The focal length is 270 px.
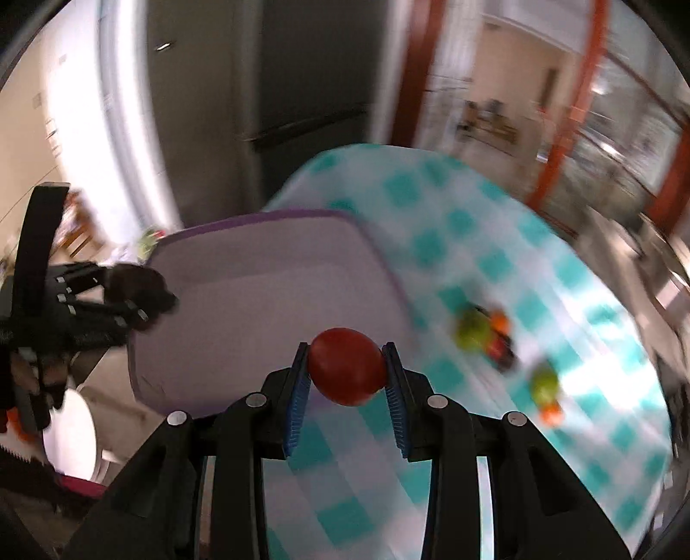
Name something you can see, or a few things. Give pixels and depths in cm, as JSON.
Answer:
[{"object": "small round red fruit", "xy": [347, 366], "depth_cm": 10.2}]

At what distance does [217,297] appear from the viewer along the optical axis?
1.306 feet

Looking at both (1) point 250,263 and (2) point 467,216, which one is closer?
(1) point 250,263

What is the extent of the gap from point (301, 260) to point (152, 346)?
10.85 inches

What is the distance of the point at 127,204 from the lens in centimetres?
98.8

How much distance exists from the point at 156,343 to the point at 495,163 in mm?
4012

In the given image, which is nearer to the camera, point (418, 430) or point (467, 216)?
point (418, 430)

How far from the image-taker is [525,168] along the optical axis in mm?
1690

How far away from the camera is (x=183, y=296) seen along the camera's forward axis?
15.33 inches

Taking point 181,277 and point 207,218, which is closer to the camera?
point 181,277

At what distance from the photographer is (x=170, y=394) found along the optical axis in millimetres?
266

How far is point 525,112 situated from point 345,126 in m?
5.180

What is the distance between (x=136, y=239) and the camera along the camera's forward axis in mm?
1165

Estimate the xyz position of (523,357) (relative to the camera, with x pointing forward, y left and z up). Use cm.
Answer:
(38.1, -31.2, -12.5)

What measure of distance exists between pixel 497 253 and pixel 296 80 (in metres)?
0.643

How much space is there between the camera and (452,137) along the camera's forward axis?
334.0 cm

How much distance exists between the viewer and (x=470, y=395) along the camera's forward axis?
1.123 ft

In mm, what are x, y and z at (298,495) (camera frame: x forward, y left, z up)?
(238, 57, -246)
